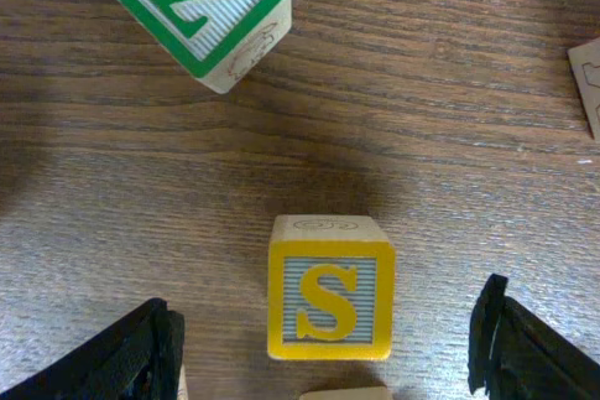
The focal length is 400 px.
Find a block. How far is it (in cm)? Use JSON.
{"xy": [330, 250], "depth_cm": 9.3}
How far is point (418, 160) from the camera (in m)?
0.126
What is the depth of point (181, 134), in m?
0.124
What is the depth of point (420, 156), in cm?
12.6
